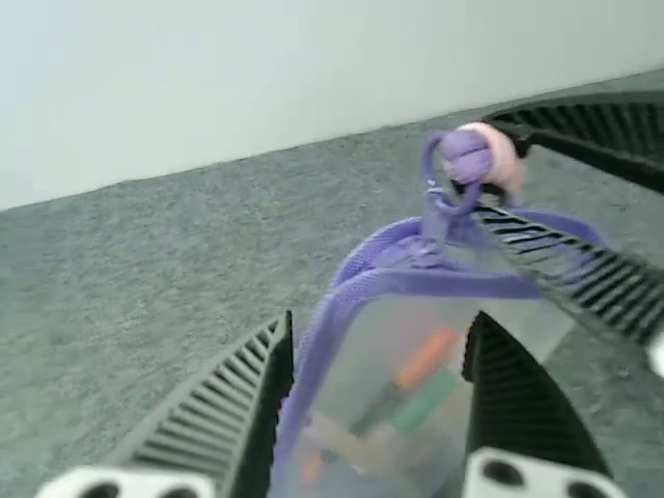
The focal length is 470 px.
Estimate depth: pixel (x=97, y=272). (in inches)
Roughly 17.8 inches.
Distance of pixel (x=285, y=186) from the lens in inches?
Roughly 20.5 inches.
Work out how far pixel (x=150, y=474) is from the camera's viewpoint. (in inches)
Roughly 2.8 inches.
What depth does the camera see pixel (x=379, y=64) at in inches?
Roughly 20.8 inches.
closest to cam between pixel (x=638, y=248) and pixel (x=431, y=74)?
Pixel (x=638, y=248).
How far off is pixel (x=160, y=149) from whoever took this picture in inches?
Roughly 20.5 inches.
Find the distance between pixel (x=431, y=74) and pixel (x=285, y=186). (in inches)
Roughly 8.7 inches.
